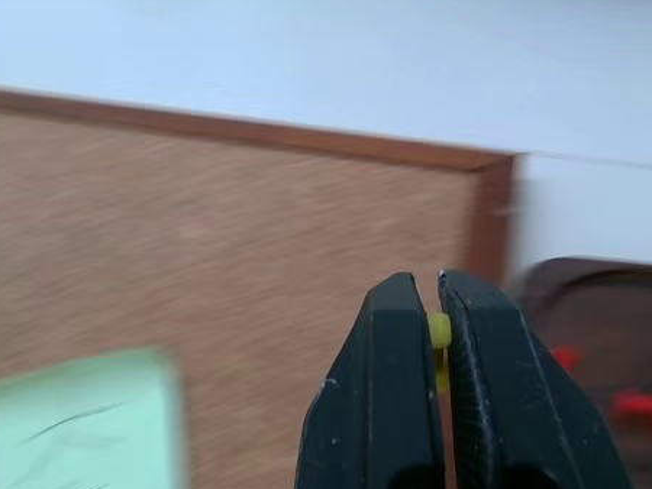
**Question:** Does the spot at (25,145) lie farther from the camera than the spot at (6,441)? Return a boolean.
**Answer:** true

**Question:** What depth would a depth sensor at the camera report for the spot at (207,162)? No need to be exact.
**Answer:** around 0.24 meters

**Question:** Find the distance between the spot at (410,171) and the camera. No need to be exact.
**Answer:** around 0.23 meters

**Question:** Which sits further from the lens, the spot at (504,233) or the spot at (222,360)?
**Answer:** the spot at (504,233)

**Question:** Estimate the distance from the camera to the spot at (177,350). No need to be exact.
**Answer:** around 0.17 meters

